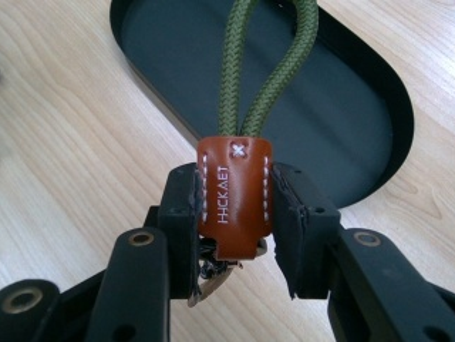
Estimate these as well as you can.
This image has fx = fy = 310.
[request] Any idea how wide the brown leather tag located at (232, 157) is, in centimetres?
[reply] 2.0 cm
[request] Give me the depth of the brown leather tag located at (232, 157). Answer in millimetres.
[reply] 91 mm
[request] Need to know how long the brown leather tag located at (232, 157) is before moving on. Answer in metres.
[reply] 0.035 m
